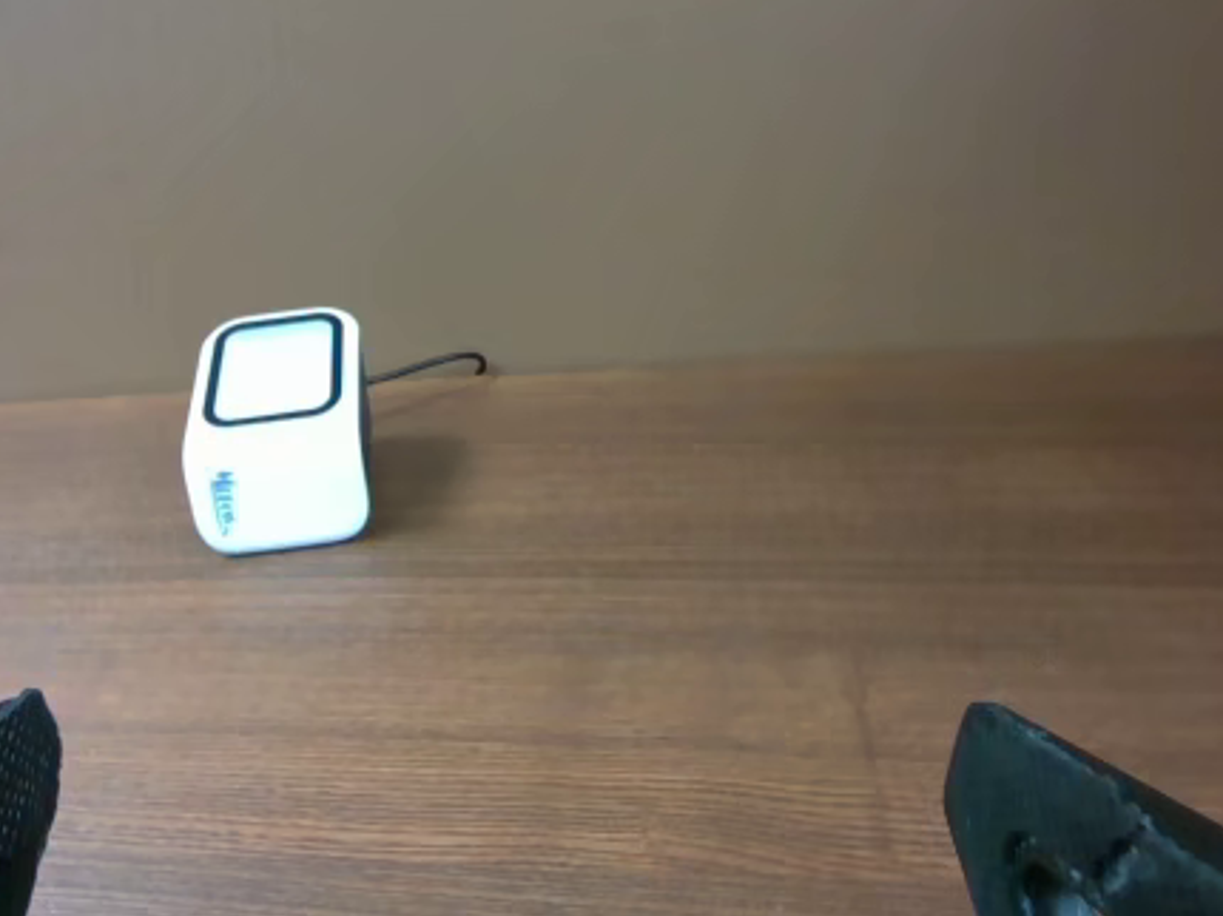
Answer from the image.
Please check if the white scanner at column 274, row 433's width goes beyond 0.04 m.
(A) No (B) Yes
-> B
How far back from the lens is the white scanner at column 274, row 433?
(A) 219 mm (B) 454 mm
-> B
